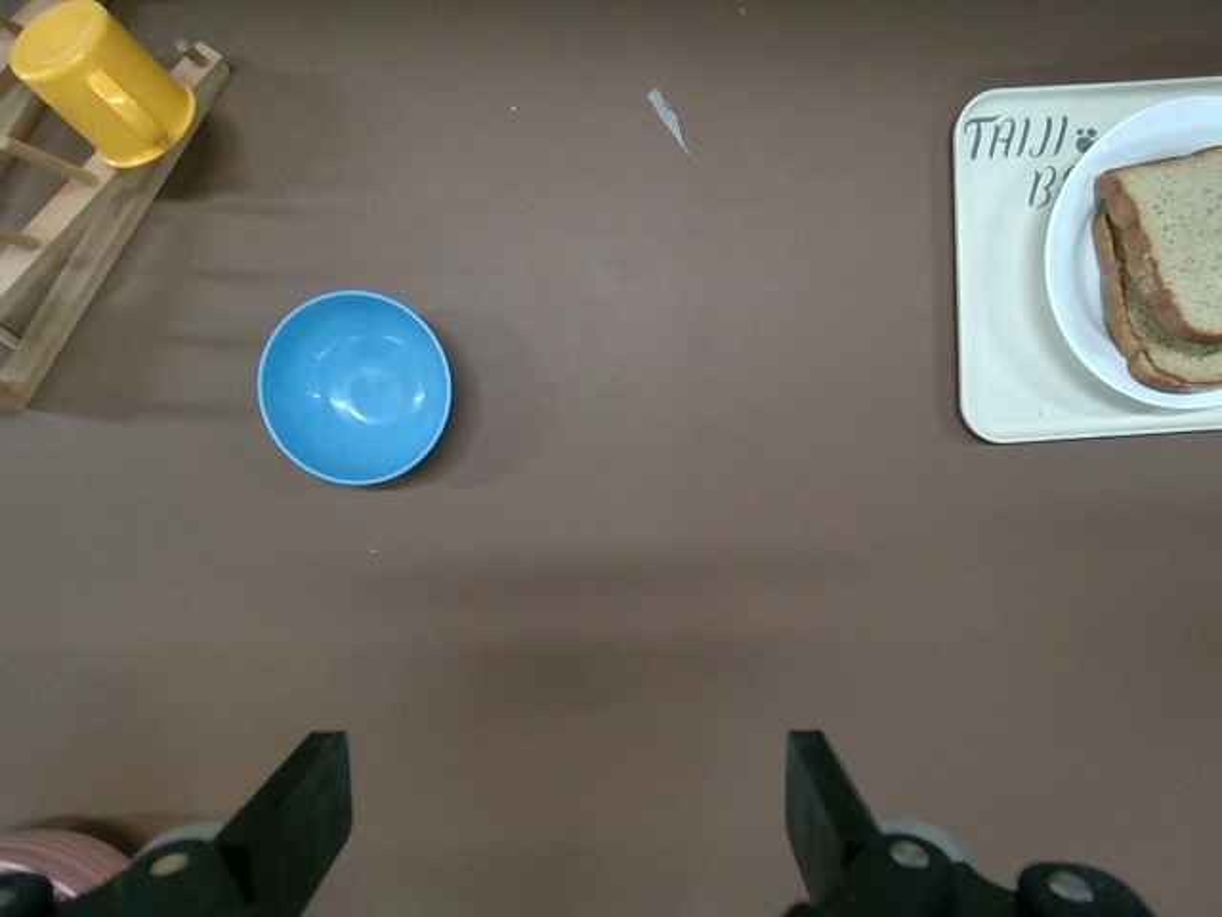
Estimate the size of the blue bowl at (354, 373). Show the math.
Physical span ≈ 13.5 cm
Opposite edges: (355, 291), (355, 484)
Span in the image = 484 − 291 = 193 px
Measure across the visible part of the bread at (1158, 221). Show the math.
Physical span ≈ 11.4 cm
Opposite edges: (1158, 161), (1158, 318)
Span in the image = 318 − 161 = 157 px
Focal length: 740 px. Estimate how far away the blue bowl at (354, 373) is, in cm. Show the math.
Distance from the camera = focal length × physical span ÷ span in the image = 740 × 13.5 ÷ 193 = 51.8 cm
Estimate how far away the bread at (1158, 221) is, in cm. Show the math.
Distance from the camera = focal length × physical span ÷ span in the image = 740 × 11.4 ÷ 157 = 53.7 cm
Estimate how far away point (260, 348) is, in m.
0.56
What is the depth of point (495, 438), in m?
0.57
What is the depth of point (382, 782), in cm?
58.5
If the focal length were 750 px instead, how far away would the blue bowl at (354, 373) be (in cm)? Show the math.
Distance from the camera = focal length × physical span ÷ span in the image = 750 × 13.5 ÷ 193 = 52.5 cm
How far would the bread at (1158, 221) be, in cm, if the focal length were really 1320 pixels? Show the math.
Distance from the camera = focal length × physical span ÷ span in the image = 1320 × 11.4 ÷ 157 = 95.8 cm
